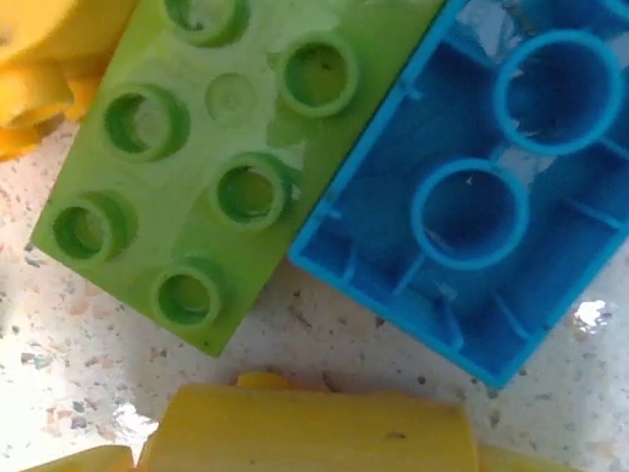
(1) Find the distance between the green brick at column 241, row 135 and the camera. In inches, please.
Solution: 2.7
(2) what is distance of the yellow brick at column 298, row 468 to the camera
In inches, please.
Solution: 2.7
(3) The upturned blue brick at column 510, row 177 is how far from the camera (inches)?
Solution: 2.6
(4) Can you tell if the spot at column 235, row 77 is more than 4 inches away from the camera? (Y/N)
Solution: N.
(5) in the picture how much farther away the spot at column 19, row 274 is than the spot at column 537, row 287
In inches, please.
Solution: 1.0
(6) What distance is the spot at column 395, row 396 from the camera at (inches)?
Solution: 3.3
